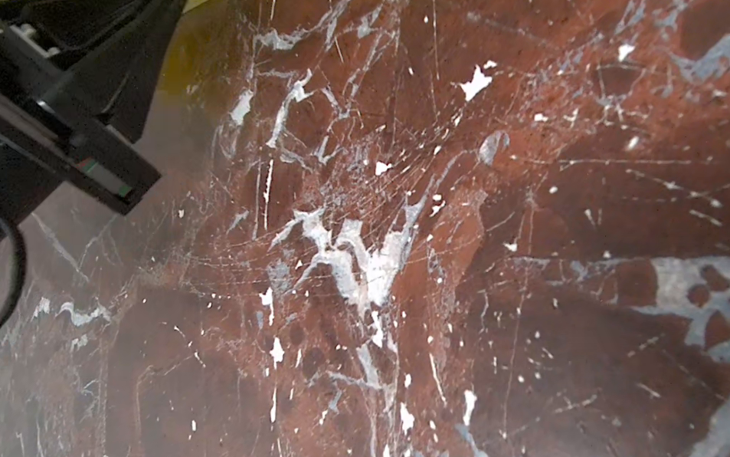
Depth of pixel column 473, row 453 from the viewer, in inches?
Approximately 6.2 inches.
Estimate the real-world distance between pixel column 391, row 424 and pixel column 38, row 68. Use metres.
~0.192 metres
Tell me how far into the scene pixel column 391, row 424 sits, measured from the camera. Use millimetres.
About 186 millimetres from the camera.
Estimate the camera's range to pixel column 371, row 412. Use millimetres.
The depth is 195 millimetres.
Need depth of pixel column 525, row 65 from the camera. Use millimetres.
159 millimetres from the camera.
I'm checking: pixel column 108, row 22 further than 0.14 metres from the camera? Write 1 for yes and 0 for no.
1
